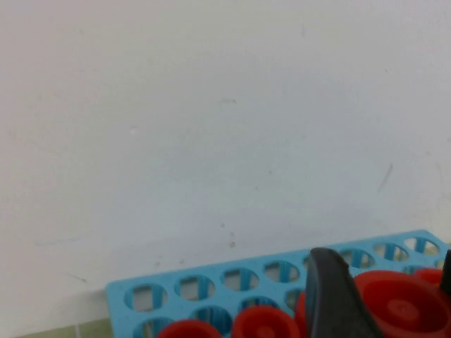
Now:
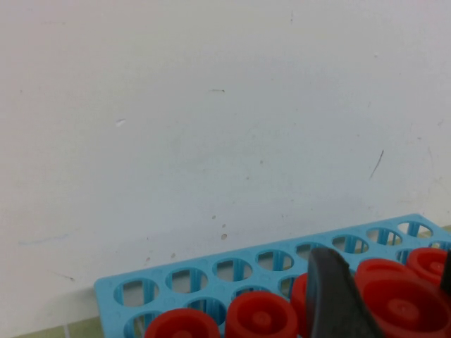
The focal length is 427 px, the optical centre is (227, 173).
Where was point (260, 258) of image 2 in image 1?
[267, 269]
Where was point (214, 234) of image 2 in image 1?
[223, 242]
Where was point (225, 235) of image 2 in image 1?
[234, 243]
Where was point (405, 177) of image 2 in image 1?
[414, 192]
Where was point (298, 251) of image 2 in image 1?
[304, 263]
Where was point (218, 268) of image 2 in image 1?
[226, 277]
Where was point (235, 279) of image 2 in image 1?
[241, 288]
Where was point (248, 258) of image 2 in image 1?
[255, 267]
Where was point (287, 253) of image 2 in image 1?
[293, 265]
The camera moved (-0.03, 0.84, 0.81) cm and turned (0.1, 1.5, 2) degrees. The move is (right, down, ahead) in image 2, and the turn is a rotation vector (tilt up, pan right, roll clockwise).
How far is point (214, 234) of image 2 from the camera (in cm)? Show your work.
Match in image 1: (223, 242)
Lens distortion: small
With the camera's turn undone = (223, 242) rotated by (-0.1, -1.5, -2) degrees = (214, 243)
Disparity in y = 243 - 234 = 9 px, too small to triangulate
Depth by eye ~ 34.2 cm
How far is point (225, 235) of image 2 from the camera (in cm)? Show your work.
Match in image 1: (234, 243)
Lens distortion: small
With the camera's turn undone = (234, 243) rotated by (-0.1, -1.5, -2) degrees = (225, 244)
Disparity in y = 244 - 235 = 9 px, too small to triangulate
Depth by eye ~ 34.6 cm
